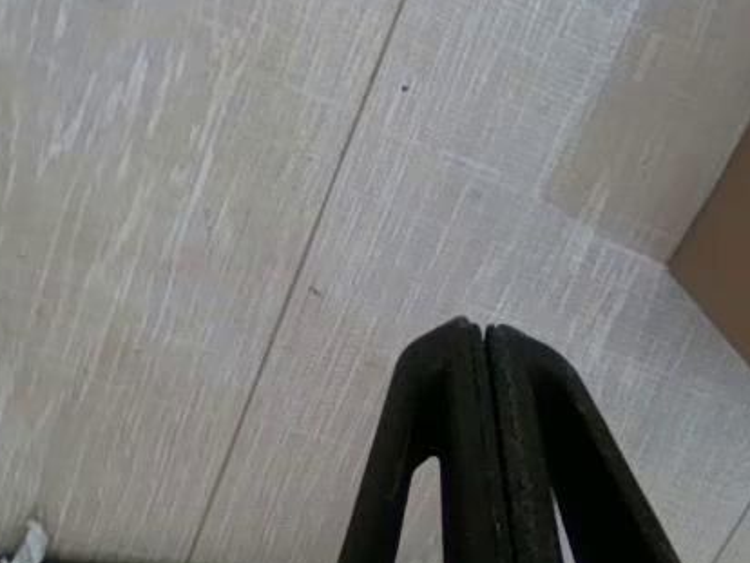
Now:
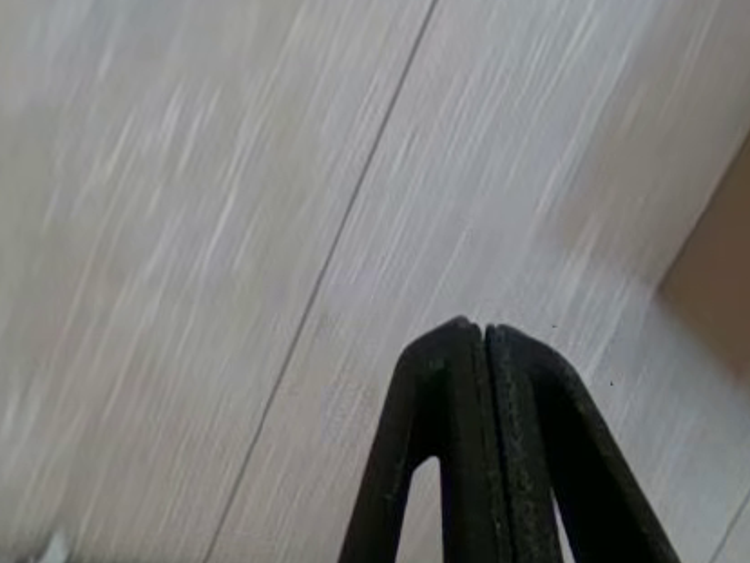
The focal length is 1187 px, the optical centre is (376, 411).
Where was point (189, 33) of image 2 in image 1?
out of view
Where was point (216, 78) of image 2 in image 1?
[186, 33]
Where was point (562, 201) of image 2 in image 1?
[569, 161]
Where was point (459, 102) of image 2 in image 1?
[454, 54]
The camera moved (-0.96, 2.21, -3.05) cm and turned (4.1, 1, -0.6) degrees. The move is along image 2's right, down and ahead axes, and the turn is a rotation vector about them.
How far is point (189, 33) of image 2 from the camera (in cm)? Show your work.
Match in image 1: out of view, so can't triangulate
Estimated depth ≈ 39.3 cm
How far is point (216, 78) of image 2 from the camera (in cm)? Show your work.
Match in image 1: (186, 33)
Lens distortion: small
Without the rotation = (186, 33) rotated by (-4.1, -1, 0.6) degrees = (172, 122)
Disparity in x = 172 − 216 = -44 px
Pixels from centre = 172 − 376 = -204 px
Depth = (focal length × move right − pixels from centre × move ahead) ÷ disparity = (1187 × (-0.96) − (-204) × (-3.05)) ÷ (-44) = (-1139.52 − 622.2) ÷ (-44) = -1761.72 ÷ (-44) = 40.0 cm
